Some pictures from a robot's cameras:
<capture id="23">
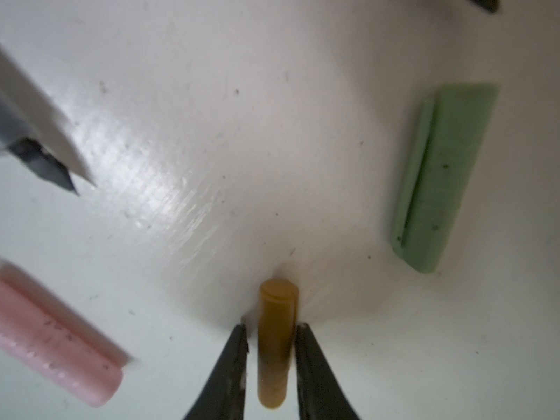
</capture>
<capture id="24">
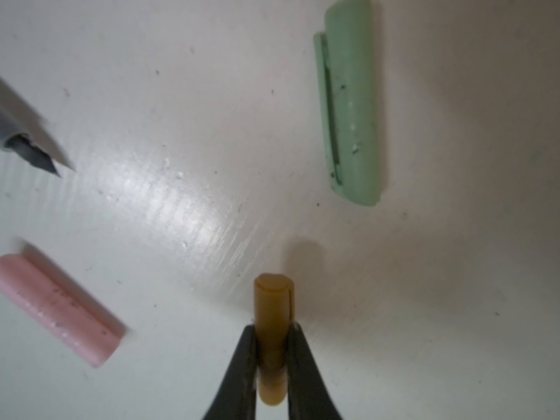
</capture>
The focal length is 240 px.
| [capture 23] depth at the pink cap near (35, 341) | 7.5 cm. |
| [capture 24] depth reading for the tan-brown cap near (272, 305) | 7.9 cm. |
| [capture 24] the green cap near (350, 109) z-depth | 7.2 cm. |
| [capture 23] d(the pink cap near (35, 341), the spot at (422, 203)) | 13.1 cm. |
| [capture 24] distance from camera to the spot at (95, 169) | 8.6 cm. |
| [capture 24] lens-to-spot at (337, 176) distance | 8.5 cm. |
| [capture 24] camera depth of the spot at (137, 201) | 9.0 cm. |
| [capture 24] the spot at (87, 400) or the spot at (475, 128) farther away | The spot at (87, 400). |
